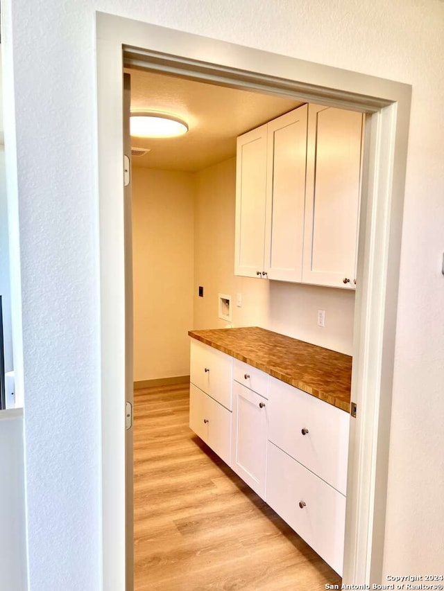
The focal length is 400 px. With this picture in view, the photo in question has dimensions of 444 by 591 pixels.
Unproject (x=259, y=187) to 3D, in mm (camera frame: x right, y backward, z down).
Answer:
(262, -2779, -751)

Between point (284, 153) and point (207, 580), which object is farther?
point (284, 153)

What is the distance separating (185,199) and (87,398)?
3.77m

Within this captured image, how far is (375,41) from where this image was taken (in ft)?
4.37

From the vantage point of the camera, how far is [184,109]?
2.40 m

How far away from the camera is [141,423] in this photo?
3.63 metres

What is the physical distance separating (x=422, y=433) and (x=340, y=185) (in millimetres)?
1217

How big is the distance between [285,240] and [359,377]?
4.03ft

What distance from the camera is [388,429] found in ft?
4.88

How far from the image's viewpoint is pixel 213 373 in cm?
291

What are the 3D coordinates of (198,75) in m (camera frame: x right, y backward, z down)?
(-0.07, -1.16, -0.64)

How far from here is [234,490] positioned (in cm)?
264

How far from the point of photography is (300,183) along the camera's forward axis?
2375 millimetres

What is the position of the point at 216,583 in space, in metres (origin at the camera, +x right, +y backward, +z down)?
(-0.02, -1.87, 1.35)

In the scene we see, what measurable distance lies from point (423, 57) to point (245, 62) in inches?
28.2

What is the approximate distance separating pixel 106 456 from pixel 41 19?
110 cm

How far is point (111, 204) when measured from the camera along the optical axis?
3.40ft

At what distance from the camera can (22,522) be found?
3.51 ft

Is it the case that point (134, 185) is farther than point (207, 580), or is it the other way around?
point (134, 185)

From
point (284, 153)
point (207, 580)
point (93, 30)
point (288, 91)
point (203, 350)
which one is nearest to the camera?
point (93, 30)

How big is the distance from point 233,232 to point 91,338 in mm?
2862

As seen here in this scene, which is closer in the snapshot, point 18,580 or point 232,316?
point 18,580

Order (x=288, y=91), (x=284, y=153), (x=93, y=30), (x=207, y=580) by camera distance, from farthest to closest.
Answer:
(x=284, y=153)
(x=207, y=580)
(x=288, y=91)
(x=93, y=30)
